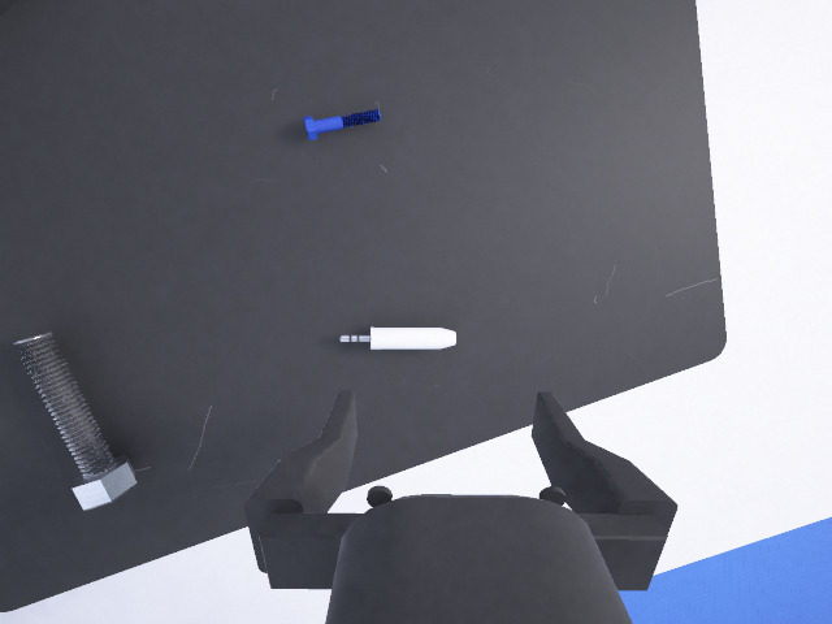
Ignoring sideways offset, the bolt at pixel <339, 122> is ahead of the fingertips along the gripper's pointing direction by 2.7 inches.
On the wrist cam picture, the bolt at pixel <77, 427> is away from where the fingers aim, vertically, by 0.8 inches down.
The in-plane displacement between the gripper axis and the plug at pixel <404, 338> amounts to 0.6 inches left and 0.1 inches up.
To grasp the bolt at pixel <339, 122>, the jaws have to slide left.
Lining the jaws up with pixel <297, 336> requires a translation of 2.5 inches left and 0.1 inches up.
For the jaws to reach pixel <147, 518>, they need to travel 5.3 inches left, 3.0 inches down and 0.9 inches forward.
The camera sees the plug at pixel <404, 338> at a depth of 6.8 inches.
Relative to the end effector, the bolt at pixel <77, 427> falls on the left.
